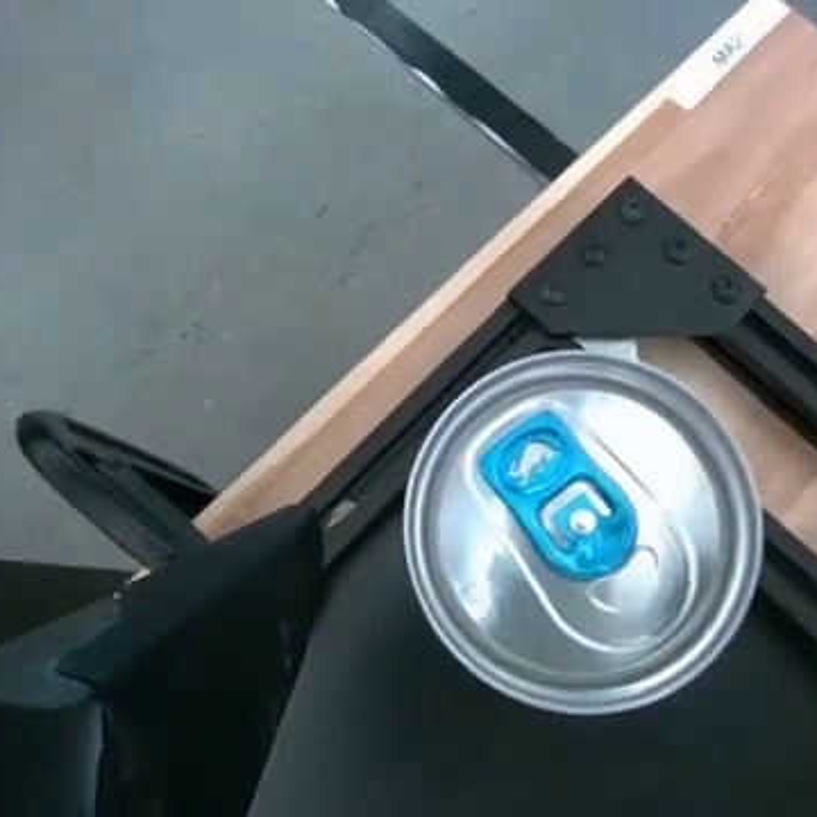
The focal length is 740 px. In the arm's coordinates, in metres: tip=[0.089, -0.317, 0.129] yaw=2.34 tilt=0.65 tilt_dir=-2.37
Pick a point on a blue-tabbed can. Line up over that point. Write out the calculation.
Blue-tabbed can: pixel (582, 525)
Spot straight below the gripper: (575, 534)
Offset right in the image ≈ 0.000 m
Offset up in the image ≈ 0.001 m
Image right, in the arm's axes = (cos(yaw), sin(yaw)) = (cos(2.34), sin(2.34)) = (-0.696, 0.718)
Image up, in the arm's axes = (-sin(yaw), cos(yaw)) = (-0.718, -0.696)
Move = offset right × image right + offset up × image up = 0.000 × (-0.696, 0.718) + 0.001 × (-0.718, -0.696) = (-0.001, -0.001) m
Goal = tip + move = (0.089, -0.317) + (-0.001, -0.001) = (0.088, -0.318) m
Distance to move = √((-0.001)² + (-0.001)²) = 0.001 m
Lined up already (within 0.02 m)? 0.001 < 0.02, so yes
